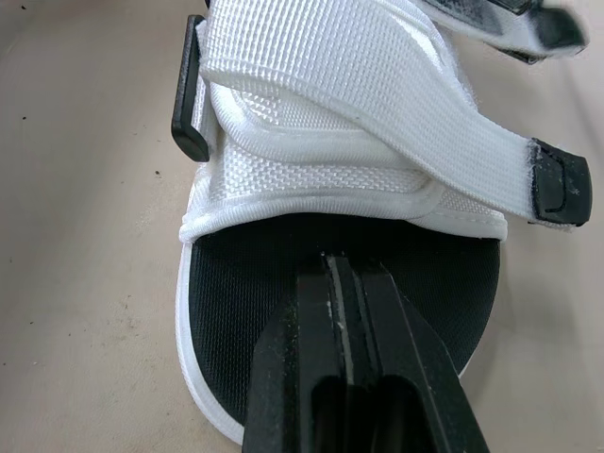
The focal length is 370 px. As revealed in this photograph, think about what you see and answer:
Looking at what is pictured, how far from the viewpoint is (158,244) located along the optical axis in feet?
0.404

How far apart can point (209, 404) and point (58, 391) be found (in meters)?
0.041

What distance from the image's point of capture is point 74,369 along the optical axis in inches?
3.90

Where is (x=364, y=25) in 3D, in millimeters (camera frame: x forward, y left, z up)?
(73, -12, 40)

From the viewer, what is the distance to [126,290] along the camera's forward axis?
113 mm

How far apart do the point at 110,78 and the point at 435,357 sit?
0.553 feet

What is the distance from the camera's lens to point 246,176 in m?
0.083

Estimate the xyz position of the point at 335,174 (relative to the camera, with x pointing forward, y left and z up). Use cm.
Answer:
(8.2, -0.7, 1.2)

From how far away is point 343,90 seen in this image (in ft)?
0.242

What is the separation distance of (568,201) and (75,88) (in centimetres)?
18.2

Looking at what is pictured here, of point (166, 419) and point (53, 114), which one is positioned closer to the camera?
point (166, 419)

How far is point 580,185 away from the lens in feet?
0.319

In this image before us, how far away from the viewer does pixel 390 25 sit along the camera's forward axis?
7.5cm

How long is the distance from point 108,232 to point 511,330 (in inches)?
5.74

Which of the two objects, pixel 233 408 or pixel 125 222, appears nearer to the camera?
pixel 233 408

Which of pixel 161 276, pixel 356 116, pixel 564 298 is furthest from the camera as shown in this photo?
pixel 564 298

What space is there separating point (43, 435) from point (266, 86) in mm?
100

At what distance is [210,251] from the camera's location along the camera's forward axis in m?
0.098

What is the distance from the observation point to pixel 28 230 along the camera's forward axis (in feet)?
0.384

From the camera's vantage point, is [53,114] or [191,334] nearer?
[191,334]

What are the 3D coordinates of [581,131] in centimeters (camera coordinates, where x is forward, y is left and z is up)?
(19.5, -14.9, 5.1)

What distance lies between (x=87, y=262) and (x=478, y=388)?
0.435 feet

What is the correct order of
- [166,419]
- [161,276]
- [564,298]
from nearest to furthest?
[166,419] → [161,276] → [564,298]
